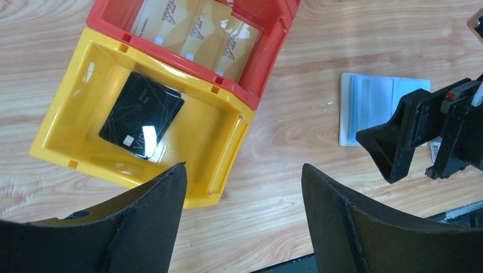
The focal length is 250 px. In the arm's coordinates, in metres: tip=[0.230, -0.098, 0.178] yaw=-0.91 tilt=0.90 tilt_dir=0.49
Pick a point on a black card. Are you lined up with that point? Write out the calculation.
Black card: at (148, 104)
Going straight down, the gripper lands at: (219, 152)
Error right in the image ≈ -0.081 m
Error up in the image ≈ 0.054 m
Image right, in the arm's axes = (cos(yaw), sin(yaw)) = (cos(-0.91), sin(-0.91)) = (0.614, -0.790)
Image up, in the arm's axes = (-sin(yaw), cos(yaw)) = (0.790, 0.614)
Move = error right · image right + error up · image up = -0.081 · (0.614, -0.790) + 0.054 · (0.790, 0.614) = (-0.007, 0.097) m
New position = tip + move = (0.230, -0.098) + (-0.007, 0.097) = (0.223, -0.001) m
Length of the move = √((-0.007)² + 0.097²) = 0.097 m
Lined up (within 0.02 m)? 0.097 ≥ 0.02, so no
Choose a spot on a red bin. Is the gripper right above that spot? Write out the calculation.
Red bin: at (269, 14)
Going straight down, the gripper lands at: (219, 152)
Error right in the image ≈ 0.056 m
Error up in the image ≈ 0.163 m
Image right, in the arm's axes = (cos(yaw), sin(yaw)) = (cos(-0.91), sin(-0.91)) = (0.614, -0.790)
Image up, in the arm's axes = (-sin(yaw), cos(yaw)) = (0.790, 0.614)
Move = error right · image right + error up · image up = 0.056 · (0.614, -0.790) + 0.163 · (0.790, 0.614) = (0.163, 0.056) m
New position = tip + move = (0.230, -0.098) + (0.163, 0.056) = (0.393, -0.042) m
Length of the move = √(0.163² + 0.056²) = 0.172 m
Lined up (within 0.02 m)? 0.172 ≥ 0.02, so no
